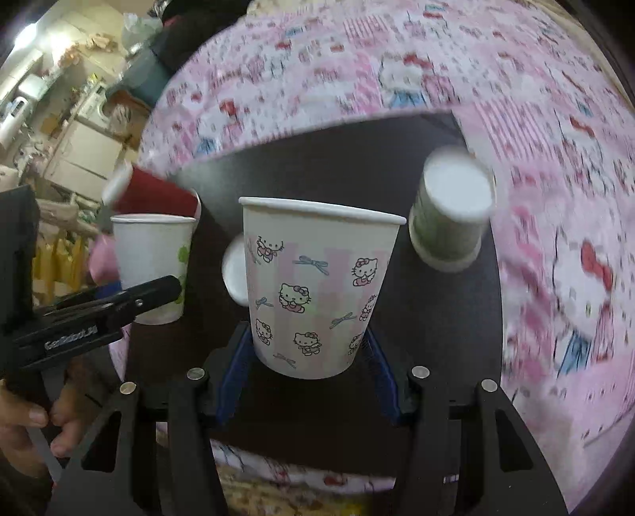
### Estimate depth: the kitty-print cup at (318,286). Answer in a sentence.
The kitty-print cup at (318,286) has a depth from the camera of 7.9 cm.

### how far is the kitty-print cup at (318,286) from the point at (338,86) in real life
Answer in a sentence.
The real-world distance between the point at (338,86) and the kitty-print cup at (318,286) is approximately 34.4 cm.

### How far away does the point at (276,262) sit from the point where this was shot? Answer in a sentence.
Along the camera's viewing axis, the point at (276,262) is 7.9 cm out.

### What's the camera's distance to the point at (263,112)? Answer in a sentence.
Seen from the camera, the point at (263,112) lies at a depth of 33.9 cm.

